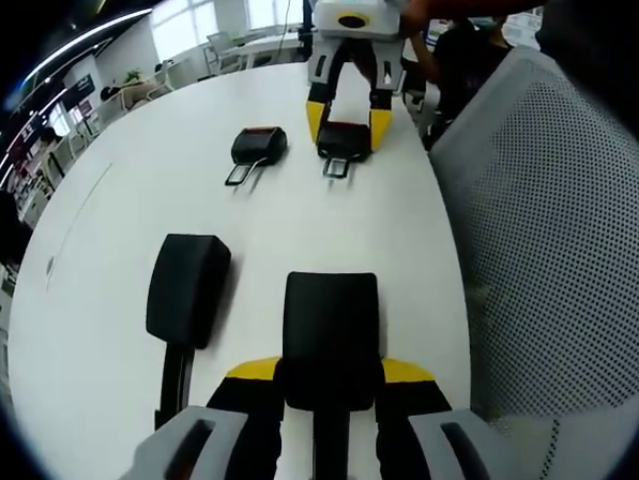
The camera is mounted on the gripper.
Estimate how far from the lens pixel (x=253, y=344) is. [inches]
5.1 inches
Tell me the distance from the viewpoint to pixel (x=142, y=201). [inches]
8.1 inches
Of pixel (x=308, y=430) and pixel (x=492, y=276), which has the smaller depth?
pixel (x=308, y=430)
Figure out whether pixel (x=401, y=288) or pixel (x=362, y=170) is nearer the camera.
pixel (x=401, y=288)
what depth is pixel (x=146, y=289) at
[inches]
5.9 inches
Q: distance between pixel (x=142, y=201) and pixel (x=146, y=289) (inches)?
4.7 inches
